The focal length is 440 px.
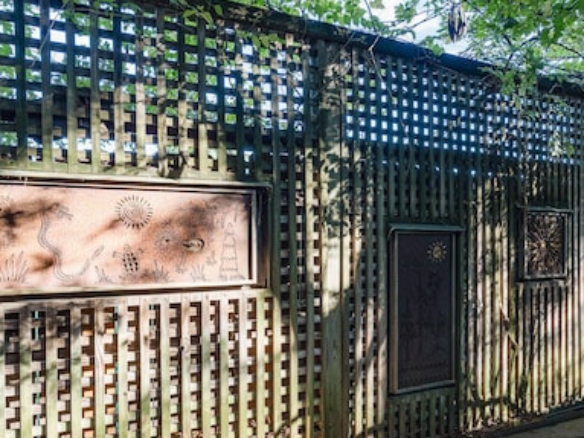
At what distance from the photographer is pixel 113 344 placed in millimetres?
3737

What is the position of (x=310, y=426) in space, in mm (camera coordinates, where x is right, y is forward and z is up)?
(190, 4266, -2090)

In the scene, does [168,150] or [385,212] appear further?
[385,212]

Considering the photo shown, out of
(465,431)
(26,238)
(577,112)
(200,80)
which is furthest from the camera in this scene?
(577,112)

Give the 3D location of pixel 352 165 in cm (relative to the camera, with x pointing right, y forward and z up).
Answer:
(66, 466, 56)

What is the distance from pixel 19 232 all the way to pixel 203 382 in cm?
191

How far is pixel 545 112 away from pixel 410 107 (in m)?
2.32

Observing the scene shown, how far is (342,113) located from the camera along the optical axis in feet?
15.3

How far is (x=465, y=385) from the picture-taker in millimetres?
5077

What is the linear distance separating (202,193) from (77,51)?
1.47m

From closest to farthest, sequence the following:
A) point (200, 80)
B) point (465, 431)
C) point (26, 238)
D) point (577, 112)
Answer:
1. point (26, 238)
2. point (200, 80)
3. point (465, 431)
4. point (577, 112)

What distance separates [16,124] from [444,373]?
4873mm

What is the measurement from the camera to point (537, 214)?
5.70 meters

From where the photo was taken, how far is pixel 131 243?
3.75 meters

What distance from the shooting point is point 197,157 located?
4073mm

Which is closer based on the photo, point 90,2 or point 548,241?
point 90,2

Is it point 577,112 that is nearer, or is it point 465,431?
point 465,431

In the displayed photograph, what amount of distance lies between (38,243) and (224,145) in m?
1.70

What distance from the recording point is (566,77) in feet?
19.7

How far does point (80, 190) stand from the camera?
11.8ft

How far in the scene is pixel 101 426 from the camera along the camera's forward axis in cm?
362

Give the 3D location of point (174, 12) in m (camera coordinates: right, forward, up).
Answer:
(-1.03, 4.12, 1.83)

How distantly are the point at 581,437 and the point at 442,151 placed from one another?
3922 millimetres
